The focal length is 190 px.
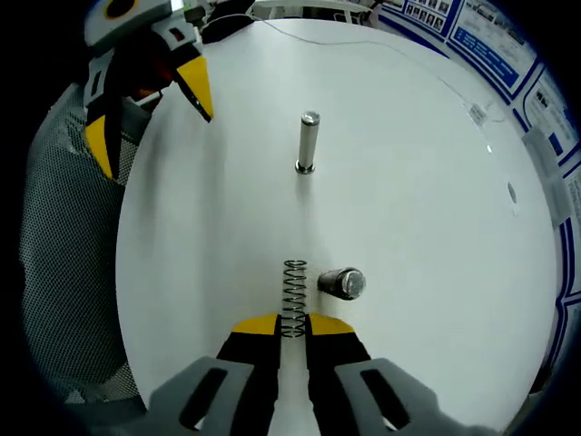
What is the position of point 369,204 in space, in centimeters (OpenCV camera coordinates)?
(6.2, -1.7, 15.0)

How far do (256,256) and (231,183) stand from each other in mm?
65

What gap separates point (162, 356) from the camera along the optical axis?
0.352ft

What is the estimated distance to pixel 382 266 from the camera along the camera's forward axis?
5.33 inches

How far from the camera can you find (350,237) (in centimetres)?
14.1

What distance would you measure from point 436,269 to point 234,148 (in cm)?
21.6

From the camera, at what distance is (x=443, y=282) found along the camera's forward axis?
0.131m

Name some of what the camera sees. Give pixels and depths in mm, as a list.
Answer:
- loose spring [294,291]: 130 mm

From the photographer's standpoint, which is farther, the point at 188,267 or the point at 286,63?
the point at 286,63

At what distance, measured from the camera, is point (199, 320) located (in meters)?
0.121

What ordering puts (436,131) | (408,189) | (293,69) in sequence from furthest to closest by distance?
1. (293,69)
2. (436,131)
3. (408,189)

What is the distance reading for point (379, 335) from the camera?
120 mm

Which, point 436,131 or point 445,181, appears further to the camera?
point 436,131

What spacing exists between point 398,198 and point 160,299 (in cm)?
22.3

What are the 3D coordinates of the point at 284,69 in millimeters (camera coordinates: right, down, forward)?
(-14, -226, 210)

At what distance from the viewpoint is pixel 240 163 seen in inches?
6.24

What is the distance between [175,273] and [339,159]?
0.558ft

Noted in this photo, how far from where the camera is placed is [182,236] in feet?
0.455
